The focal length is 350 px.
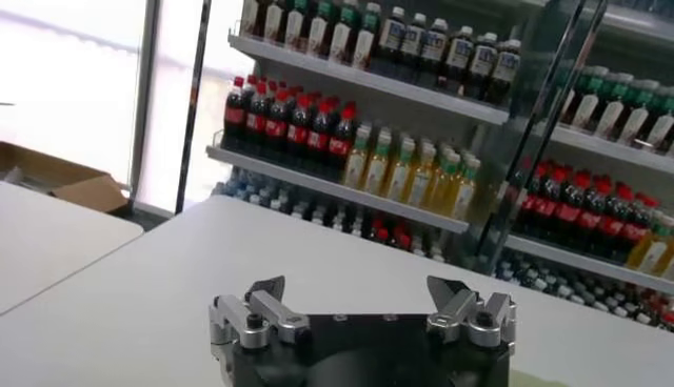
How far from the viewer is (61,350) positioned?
0.872 ft

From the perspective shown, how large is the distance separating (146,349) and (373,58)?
3.282ft

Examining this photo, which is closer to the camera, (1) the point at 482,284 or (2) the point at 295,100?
(1) the point at 482,284

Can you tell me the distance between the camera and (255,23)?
1.067 m

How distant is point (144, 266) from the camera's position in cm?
38.5

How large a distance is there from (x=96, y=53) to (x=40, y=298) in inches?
75.88

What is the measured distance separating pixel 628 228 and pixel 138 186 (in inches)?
85.79

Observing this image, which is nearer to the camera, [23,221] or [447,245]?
[23,221]

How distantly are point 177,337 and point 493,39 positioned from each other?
110.5 cm

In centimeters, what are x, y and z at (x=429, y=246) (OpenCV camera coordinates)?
(33.3, 17.3, 126.0)

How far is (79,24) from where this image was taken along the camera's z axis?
1.726 m

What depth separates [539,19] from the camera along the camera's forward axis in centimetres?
100.3

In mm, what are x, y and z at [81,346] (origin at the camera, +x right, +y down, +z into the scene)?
(-204, 117, 274)

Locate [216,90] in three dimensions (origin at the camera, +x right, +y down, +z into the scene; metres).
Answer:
(-0.566, -0.505, 1.620)

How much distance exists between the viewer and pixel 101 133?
1866 mm

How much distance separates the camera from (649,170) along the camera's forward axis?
4.325 ft

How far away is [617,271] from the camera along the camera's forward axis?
1.083 meters

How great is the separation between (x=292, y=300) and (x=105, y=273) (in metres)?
0.197

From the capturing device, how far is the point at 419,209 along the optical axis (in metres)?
1.108

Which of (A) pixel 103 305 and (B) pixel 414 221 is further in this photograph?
(B) pixel 414 221

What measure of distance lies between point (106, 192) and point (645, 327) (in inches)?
83.82

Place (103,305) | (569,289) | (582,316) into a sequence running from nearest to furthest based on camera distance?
(103,305) < (582,316) < (569,289)

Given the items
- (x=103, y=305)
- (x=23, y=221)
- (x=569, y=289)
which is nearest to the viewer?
(x=103, y=305)
